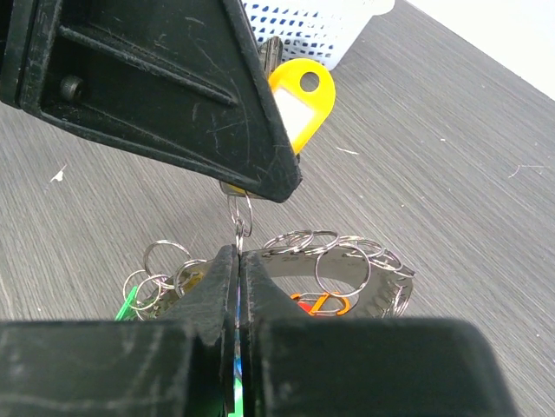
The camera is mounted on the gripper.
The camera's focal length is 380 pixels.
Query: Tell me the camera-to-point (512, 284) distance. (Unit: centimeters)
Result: roughly 35.1 cm
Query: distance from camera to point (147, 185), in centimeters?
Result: roughly 34.4 cm
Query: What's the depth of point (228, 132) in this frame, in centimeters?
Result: roughly 11.3 cm
